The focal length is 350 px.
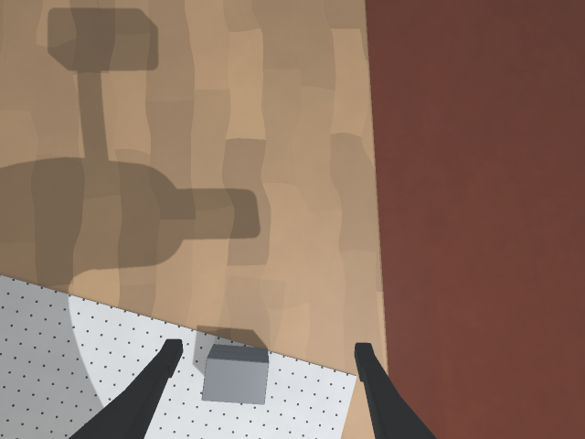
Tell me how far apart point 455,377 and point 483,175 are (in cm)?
59.8

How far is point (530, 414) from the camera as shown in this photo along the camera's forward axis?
39.66 inches

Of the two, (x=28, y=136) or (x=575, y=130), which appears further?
(x=575, y=130)

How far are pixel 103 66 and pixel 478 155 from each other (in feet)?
3.454

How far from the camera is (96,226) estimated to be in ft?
1.001

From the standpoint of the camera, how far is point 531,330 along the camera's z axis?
103.1 cm

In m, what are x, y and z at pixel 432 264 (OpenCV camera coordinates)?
(0.409, 0.132, 1.021)

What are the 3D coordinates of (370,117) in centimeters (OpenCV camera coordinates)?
(7.6, -9.9, 33.8)

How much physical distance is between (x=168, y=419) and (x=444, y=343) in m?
0.910

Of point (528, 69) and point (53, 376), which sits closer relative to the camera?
point (53, 376)

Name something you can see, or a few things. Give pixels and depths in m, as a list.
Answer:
- block (236, 374): 0.264 m

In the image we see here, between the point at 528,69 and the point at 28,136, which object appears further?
the point at 528,69

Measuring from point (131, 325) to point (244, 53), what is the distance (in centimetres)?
26.6

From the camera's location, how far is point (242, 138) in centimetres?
32.5

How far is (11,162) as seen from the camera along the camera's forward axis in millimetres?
303

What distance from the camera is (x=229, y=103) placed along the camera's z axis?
326mm

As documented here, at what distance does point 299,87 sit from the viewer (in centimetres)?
33.4

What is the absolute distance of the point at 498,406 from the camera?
1001 mm
